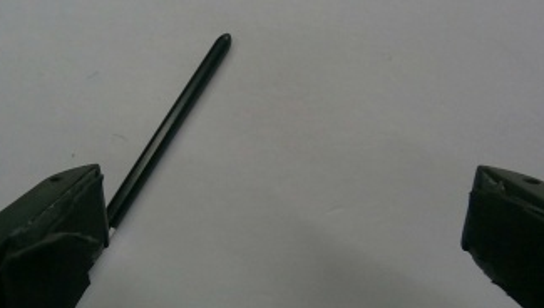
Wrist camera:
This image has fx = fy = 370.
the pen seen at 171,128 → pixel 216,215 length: 0.044 metres
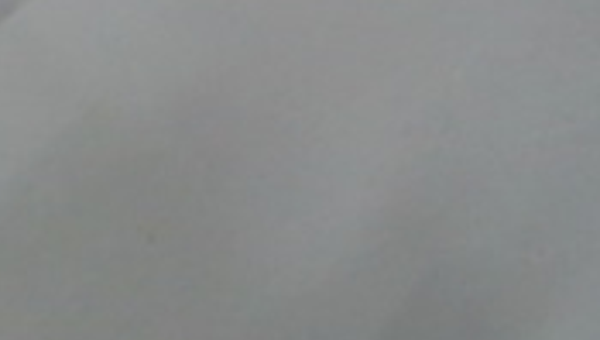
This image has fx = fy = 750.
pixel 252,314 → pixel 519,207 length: 0.076 metres
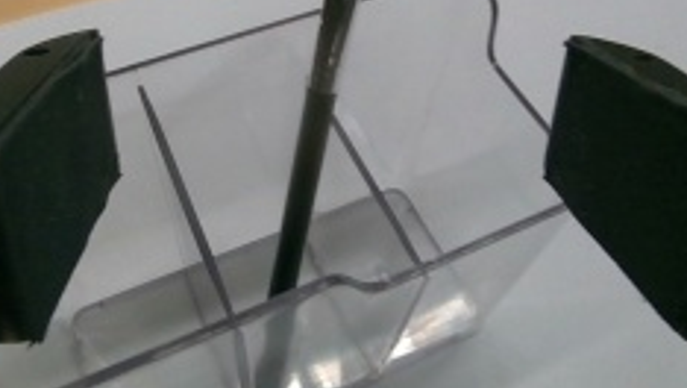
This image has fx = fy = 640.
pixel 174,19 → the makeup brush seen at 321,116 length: 0.159 metres
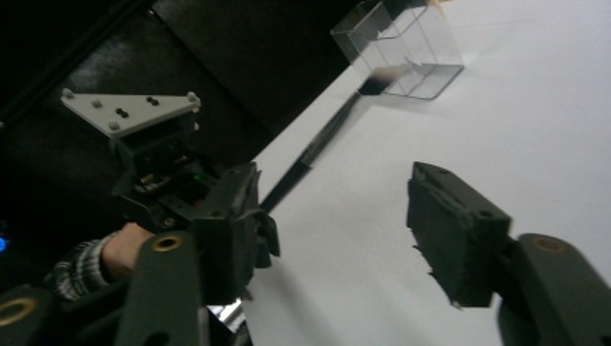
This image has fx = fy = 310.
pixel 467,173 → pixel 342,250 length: 0.129 metres
